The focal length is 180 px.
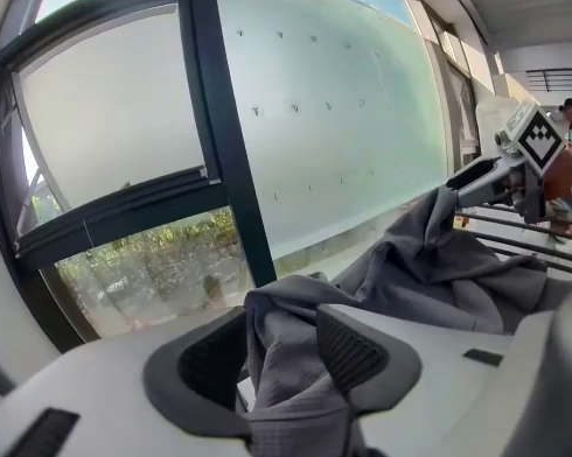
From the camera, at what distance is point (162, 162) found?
1.629 ft

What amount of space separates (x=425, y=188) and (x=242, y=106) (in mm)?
1214

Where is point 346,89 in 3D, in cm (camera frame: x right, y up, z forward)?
(26.0, 59.8, 61.3)

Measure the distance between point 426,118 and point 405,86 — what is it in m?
0.286

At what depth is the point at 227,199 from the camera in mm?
485

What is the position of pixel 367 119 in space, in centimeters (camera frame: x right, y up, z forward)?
(37.5, 50.2, 68.9)

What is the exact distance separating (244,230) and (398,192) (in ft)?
2.859

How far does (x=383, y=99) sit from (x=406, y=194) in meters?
0.549

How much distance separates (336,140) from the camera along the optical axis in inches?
25.94

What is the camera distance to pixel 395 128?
0.770 m

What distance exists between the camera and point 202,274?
1.983 ft

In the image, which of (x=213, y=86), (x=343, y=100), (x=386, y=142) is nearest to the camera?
(x=213, y=86)

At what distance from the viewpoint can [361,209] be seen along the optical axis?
799mm

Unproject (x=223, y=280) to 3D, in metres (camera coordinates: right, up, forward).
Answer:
(-0.237, -0.199, 0.635)

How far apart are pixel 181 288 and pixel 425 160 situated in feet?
5.001

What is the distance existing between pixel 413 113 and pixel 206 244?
1.311m

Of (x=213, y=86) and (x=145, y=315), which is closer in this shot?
(x=213, y=86)

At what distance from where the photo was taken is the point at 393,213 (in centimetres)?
94.9

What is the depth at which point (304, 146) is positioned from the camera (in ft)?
2.019

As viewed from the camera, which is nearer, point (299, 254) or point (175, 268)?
point (175, 268)

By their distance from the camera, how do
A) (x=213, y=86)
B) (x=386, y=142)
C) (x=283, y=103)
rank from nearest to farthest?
(x=213, y=86) → (x=283, y=103) → (x=386, y=142)

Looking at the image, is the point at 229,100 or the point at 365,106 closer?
the point at 229,100

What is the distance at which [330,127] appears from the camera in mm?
634
